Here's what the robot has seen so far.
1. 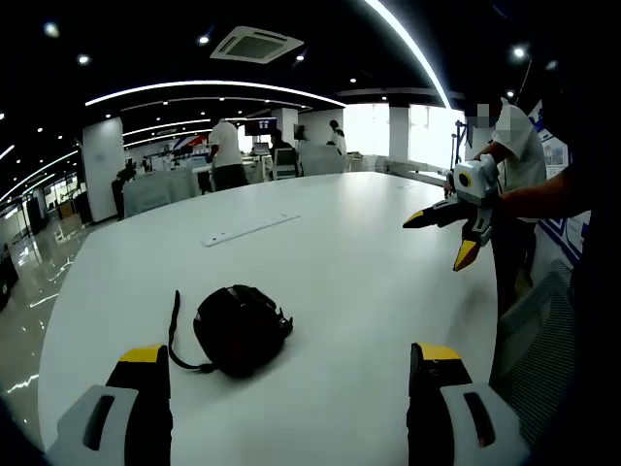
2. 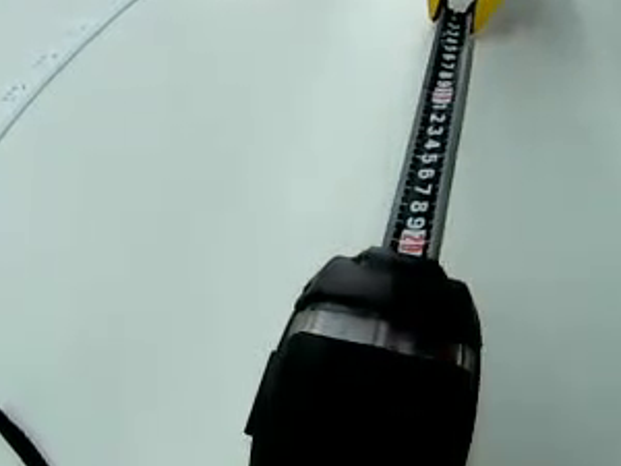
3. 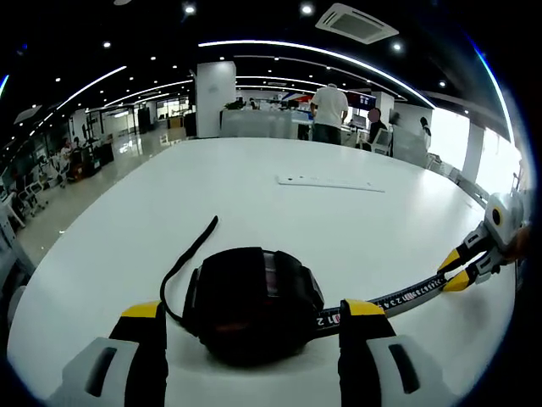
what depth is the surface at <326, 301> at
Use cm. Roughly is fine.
Approximately 15 cm.
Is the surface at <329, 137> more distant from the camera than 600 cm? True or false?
False.
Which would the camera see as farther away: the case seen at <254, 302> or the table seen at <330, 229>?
The table.
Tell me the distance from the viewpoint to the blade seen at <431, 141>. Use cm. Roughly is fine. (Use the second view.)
Approximately 22 cm.
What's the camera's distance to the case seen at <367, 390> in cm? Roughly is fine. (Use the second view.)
Approximately 8 cm.
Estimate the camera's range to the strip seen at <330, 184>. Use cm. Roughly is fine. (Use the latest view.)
Approximately 39 cm.
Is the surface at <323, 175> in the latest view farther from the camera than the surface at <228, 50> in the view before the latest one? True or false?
True.
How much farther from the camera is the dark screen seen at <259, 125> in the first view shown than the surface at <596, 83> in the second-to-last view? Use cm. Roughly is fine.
396 cm.
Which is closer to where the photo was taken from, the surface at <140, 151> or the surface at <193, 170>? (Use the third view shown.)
The surface at <193, 170>.
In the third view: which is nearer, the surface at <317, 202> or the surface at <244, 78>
The surface at <317, 202>.
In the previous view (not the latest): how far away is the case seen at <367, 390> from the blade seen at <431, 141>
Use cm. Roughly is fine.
Approximately 17 cm.
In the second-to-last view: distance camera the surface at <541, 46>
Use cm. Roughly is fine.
Approximately 28 cm.
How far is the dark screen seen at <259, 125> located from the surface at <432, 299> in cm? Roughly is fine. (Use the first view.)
Approximately 504 cm.
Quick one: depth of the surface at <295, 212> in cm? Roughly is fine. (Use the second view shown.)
Approximately 21 cm.
